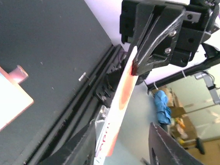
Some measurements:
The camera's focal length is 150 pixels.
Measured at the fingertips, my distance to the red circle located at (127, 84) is 4.3 cm.
